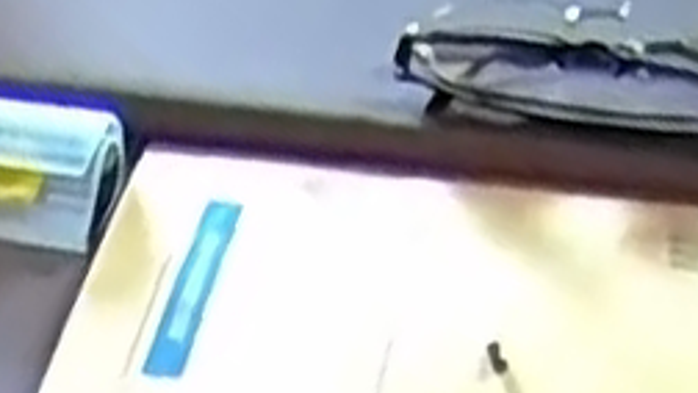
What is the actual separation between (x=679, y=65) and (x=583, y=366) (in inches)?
5.00

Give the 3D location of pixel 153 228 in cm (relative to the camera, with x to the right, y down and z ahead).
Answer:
(-6.5, 1.1, 57.7)

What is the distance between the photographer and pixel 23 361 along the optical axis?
53.7 centimetres

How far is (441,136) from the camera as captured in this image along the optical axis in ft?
1.969

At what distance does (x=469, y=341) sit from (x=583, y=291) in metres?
0.042

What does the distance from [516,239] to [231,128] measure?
0.109 meters

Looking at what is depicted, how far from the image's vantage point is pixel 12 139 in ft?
1.910

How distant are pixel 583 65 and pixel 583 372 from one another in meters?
0.129

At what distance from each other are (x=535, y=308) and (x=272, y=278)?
3.35 inches

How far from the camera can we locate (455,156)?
23.49 inches

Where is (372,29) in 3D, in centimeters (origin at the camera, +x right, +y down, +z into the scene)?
(1.1, -7.7, 79.3)

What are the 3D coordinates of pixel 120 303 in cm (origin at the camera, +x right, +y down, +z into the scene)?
(-7.2, 3.4, 54.2)

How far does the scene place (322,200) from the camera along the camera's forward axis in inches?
23.13

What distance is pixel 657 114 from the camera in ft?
1.947

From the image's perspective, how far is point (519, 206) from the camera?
1.907ft

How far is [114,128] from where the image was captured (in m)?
0.589

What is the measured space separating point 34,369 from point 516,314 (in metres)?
0.150

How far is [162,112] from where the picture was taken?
60.4 cm
